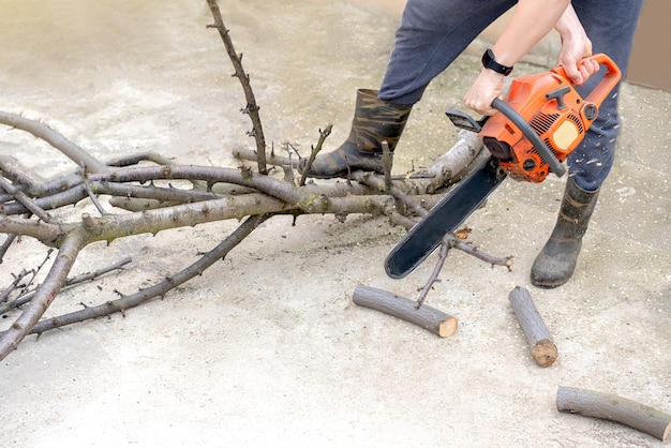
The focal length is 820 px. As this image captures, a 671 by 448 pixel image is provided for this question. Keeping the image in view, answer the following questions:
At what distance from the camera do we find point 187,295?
2.59m

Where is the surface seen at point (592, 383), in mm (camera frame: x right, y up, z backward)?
(693, -430, -2205)

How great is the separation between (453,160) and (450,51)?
55 cm

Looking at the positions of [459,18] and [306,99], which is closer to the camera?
[459,18]

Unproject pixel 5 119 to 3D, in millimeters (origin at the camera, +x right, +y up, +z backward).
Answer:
(-1206, 383, -2988)

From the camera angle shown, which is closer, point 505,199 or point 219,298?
point 219,298

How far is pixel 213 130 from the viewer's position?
12.0ft

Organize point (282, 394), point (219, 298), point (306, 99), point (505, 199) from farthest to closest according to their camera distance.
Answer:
point (306, 99) → point (505, 199) → point (219, 298) → point (282, 394)

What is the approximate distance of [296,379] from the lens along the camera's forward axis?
2.21 meters

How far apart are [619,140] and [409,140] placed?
2.93 ft

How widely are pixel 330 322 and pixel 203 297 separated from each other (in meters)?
0.43

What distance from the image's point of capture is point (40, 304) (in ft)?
6.61

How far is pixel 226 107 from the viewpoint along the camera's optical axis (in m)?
3.85

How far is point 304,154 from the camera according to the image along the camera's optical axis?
11.3 feet

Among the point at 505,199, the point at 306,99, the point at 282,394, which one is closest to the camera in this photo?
the point at 282,394

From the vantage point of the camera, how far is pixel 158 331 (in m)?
2.41

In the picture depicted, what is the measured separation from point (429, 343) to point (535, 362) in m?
0.30

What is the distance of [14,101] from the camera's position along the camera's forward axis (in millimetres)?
3914

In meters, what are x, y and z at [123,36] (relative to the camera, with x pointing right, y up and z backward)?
(-1.21, 1.07, -4.66)

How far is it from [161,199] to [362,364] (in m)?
0.82

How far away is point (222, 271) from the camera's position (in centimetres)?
271

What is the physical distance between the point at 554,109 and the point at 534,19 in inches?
9.3

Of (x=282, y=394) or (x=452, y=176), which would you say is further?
(x=452, y=176)
